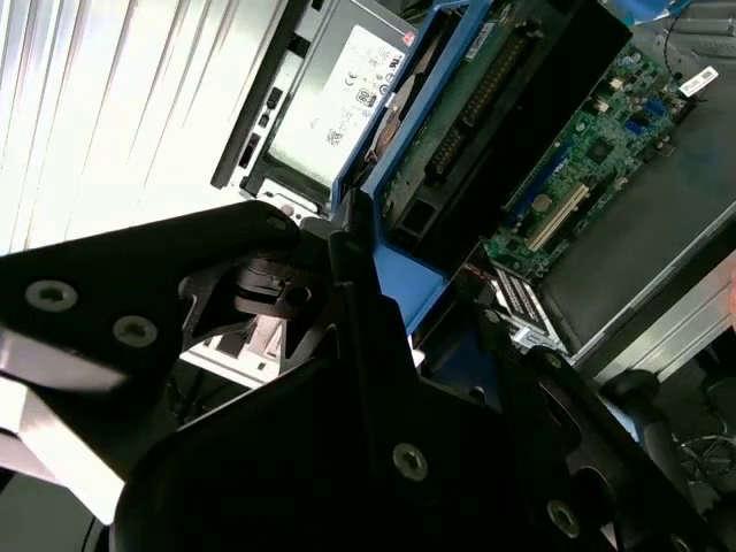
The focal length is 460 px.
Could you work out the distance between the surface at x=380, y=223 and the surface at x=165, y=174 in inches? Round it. 17 inches
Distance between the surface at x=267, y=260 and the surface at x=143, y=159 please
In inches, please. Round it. 18 inches
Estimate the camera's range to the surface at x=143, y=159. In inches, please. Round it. 19 inches
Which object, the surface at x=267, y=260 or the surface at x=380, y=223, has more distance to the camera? The surface at x=380, y=223
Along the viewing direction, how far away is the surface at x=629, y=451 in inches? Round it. 4 inches
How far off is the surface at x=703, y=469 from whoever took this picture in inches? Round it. 65 inches
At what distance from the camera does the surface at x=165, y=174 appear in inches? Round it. 19 inches
